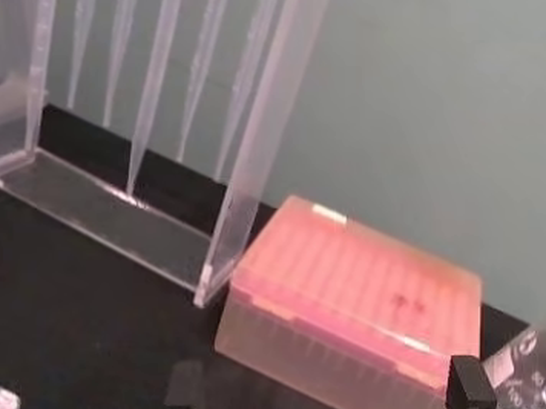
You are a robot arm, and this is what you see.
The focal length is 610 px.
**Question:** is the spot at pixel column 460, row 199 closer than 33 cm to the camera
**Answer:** no

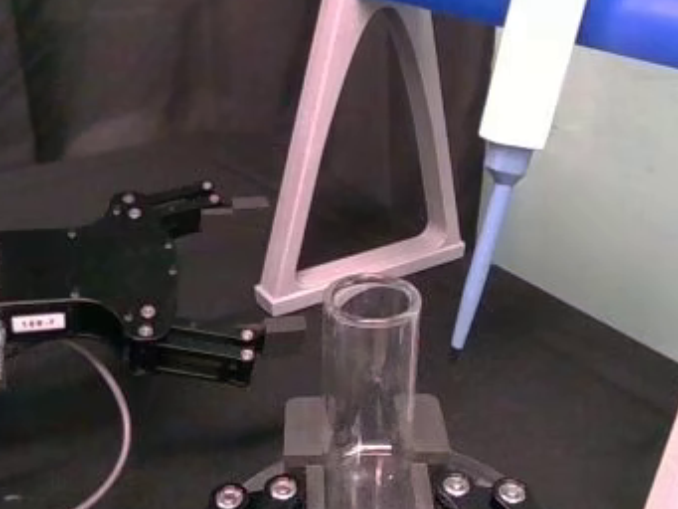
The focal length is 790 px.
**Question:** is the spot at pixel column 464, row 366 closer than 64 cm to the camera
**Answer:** yes

